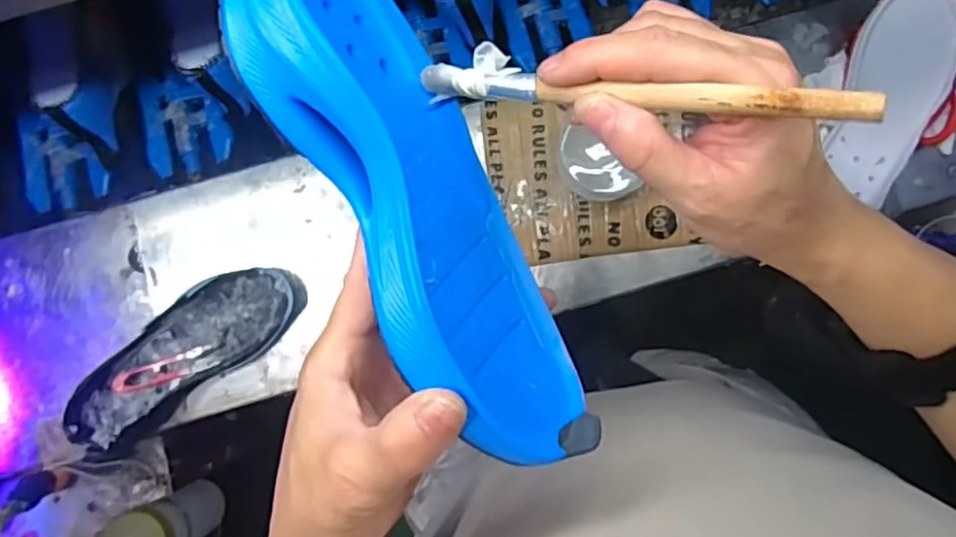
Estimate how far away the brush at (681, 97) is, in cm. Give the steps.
Opposite edges: (423, 68), (886, 100)
Physical span across the view ≈ 17.8 cm
Span in the image = √((886 - 423)² + (100 - 68)²) = 464 px
Focal length ≈ 650 px
Distance = focal length × physical span / span in the image = 650 × 17.8 / 464 = 24.9 cm
